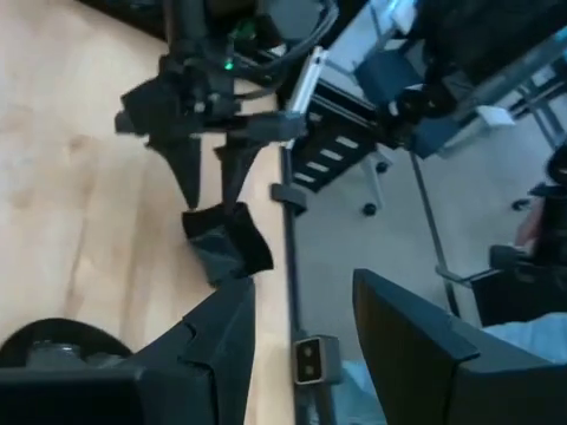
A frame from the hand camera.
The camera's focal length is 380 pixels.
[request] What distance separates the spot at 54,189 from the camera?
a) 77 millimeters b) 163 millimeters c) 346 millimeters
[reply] c
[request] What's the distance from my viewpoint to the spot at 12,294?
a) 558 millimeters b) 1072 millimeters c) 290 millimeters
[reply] c
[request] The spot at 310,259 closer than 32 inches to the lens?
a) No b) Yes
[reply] a
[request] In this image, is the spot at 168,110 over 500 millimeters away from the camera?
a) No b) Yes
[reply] a
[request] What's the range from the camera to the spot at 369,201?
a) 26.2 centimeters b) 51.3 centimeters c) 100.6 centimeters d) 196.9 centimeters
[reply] d
